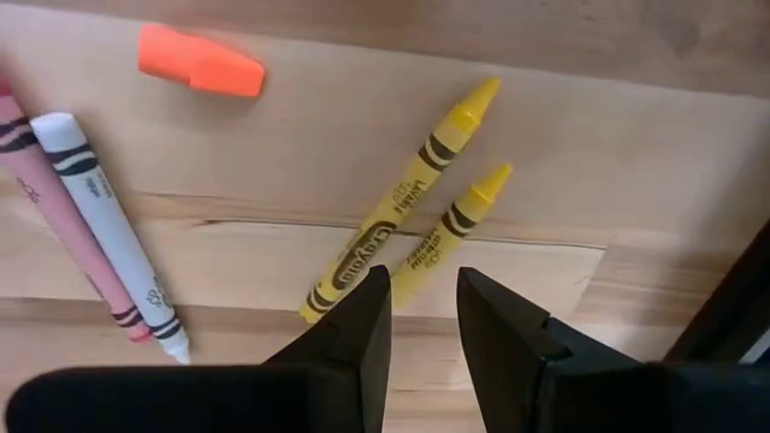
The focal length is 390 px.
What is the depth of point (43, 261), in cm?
11.9
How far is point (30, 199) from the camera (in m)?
0.099
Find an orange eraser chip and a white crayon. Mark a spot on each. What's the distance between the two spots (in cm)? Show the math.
Orange eraser chip: at (200, 63), depth ≈ 8.3 cm
White crayon: at (111, 229), depth ≈ 10.6 cm
Gap in the image plane ≈ 5.1 cm
Depth gap = 10.6 − 8.3 = 2.3 cm
Straight-line distance = √(gap in the image plane² + depth gap²) = √(5.1² + 2.3²) = 5.6 cm
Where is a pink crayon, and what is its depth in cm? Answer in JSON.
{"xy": [54, 197], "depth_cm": 9.8}
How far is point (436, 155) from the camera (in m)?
0.105
